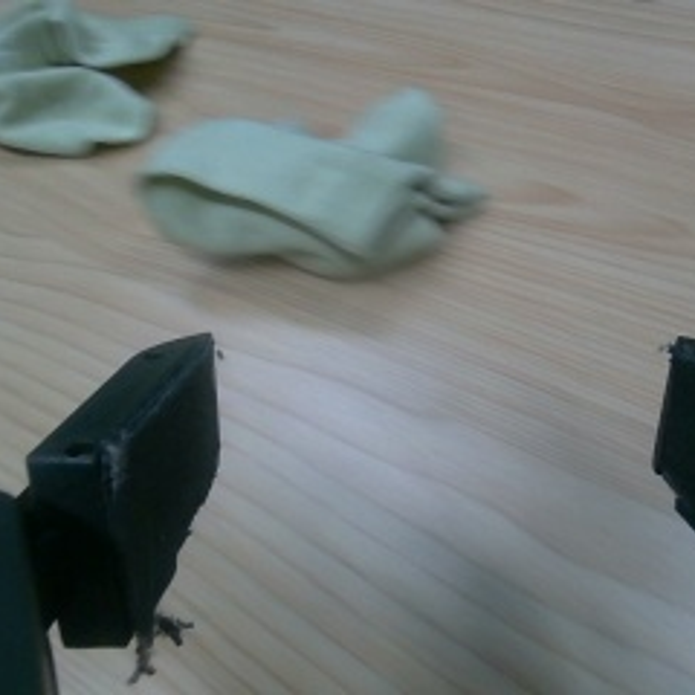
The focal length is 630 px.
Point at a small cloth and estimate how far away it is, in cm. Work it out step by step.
Position in the image: (256, 189)
Opposite edges: (155, 219), (442, 175)
Span in pixels = √((442 − 155)² + (219 − 175)²) = 290 px
Actual span ≈ 8.8 cm
Distance = focal length × actual span / span in pixels = 630 × 8.8 / 290 = 19.1 cm
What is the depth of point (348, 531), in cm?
14.7
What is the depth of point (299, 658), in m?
0.13
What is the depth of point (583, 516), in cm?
14.4
